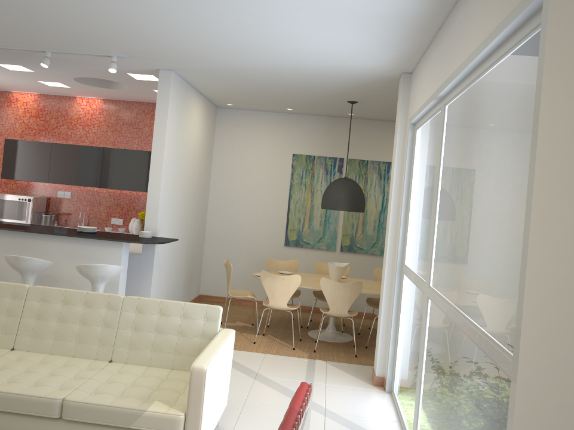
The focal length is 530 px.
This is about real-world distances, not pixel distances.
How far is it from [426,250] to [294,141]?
15.7 ft

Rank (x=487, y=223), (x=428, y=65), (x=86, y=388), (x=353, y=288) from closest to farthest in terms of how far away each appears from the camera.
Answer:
(x=487, y=223)
(x=86, y=388)
(x=428, y=65)
(x=353, y=288)

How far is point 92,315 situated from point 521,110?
3390 mm

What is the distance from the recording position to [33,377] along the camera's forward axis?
363 centimetres

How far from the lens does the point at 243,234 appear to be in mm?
8660

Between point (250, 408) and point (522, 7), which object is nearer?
point (522, 7)

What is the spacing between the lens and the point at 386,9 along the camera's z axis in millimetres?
3642

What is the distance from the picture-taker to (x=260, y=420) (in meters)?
4.36

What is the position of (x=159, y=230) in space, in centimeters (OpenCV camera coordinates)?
(-152, 18, 633)

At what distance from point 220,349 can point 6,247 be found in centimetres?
335

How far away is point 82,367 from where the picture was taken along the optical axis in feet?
12.9

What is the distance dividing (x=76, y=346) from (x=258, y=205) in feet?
15.8

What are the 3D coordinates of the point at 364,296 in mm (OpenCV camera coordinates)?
(1231, 1294, 8526)

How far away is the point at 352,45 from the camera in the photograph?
180 inches

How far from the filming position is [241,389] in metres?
4.99

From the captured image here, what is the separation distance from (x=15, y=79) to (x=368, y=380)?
655cm

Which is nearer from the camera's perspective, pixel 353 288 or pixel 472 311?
pixel 472 311

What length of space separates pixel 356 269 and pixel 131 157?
402 cm

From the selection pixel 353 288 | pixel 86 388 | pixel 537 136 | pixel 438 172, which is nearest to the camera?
pixel 537 136

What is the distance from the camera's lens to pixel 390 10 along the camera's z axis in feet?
12.0

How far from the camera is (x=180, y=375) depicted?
392 centimetres

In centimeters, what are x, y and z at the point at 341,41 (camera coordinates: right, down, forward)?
(47, -149, 448)

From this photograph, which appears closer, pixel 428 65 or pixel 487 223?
pixel 487 223
